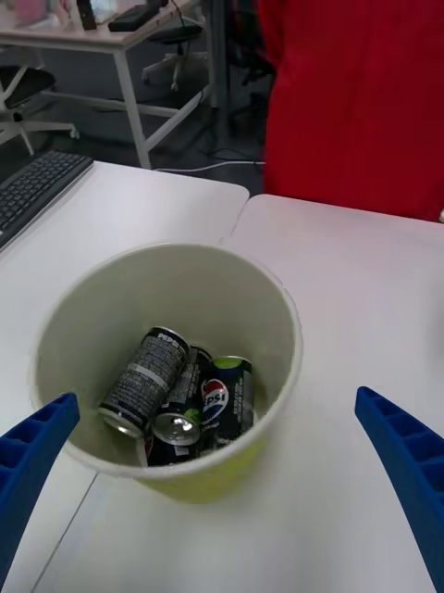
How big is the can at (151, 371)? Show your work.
True size ≈ 11.0 cm
Opposite edges: (115, 428), (177, 333)
Size in pixels = sqrt((177 - 115)^2 + (428 - 333)^2) = 113 px
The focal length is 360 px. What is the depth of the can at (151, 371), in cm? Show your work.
Depth = focal length * true size / size in pixels = 360 * 11.0 / 113 = 35.0 cm
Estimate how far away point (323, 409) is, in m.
0.462
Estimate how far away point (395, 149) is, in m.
0.612
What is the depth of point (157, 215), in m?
0.741
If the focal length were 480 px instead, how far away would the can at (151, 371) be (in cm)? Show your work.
Depth = focal length * true size / size in pixels = 480 * 11.0 / 113 = 46.7 cm
